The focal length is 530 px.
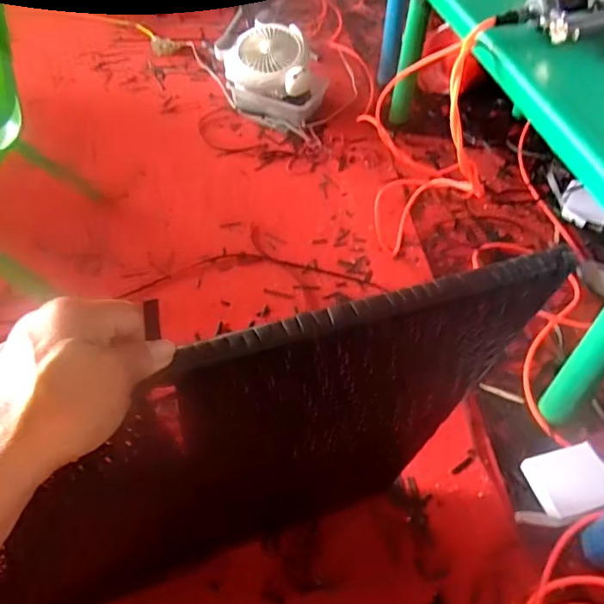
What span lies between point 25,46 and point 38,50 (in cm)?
4.9

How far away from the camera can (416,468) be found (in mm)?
922

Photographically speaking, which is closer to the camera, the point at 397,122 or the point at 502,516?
the point at 502,516

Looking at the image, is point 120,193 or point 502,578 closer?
point 502,578

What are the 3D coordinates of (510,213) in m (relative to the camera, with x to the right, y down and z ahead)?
(0.536, -0.227, 1.368)

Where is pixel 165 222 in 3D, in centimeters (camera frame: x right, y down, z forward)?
(-33.5, -19.6, 130.9)

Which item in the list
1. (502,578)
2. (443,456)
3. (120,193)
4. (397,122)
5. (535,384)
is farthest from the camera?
(397,122)

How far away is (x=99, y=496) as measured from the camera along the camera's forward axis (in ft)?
2.61

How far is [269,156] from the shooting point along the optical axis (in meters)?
1.54

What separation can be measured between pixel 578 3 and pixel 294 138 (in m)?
0.81

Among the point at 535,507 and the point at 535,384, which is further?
the point at 535,384

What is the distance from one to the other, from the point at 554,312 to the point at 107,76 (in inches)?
61.81

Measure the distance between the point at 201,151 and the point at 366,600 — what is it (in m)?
1.17

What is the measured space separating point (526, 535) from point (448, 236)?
717mm

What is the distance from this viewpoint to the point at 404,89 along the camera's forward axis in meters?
1.58

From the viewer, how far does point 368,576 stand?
2.595 ft

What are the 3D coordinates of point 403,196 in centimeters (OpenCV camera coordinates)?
(27.0, -28.2, 142.5)

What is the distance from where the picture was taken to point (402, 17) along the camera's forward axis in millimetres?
1562

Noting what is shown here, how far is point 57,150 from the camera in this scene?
58.62 inches

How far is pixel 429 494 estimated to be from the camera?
88.8 centimetres

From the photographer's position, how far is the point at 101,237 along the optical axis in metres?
1.25

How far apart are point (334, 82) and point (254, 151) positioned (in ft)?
1.39

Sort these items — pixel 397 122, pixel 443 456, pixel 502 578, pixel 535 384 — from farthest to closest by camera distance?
pixel 397 122 > pixel 535 384 > pixel 443 456 > pixel 502 578
